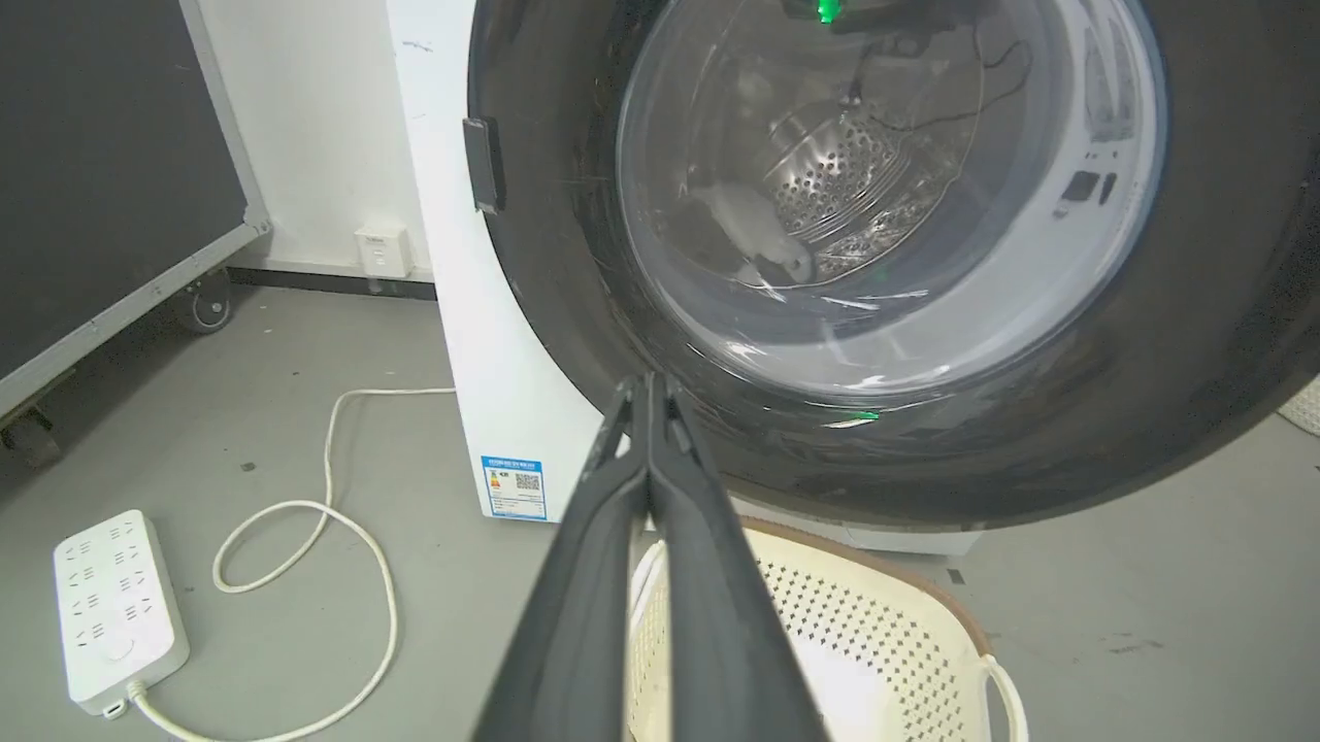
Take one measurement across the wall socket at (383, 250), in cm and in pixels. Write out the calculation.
Real size: about 10.6 cm
Edge pixels: (378, 226), (390, 277)
Size in pixels = sqrt((390 - 378)^2 + (277 - 226)^2) = 52 px
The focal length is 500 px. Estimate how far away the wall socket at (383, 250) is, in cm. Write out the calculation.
Distance = focal length * real size / size in pixels = 500 * 10.6 / 52 = 101.9 cm
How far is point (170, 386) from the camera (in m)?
0.840
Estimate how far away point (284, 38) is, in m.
0.804
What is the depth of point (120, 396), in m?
0.813
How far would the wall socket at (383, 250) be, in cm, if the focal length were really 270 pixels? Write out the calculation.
Distance = focal length * real size / size in pixels = 270 * 10.6 / 52 = 55.0 cm
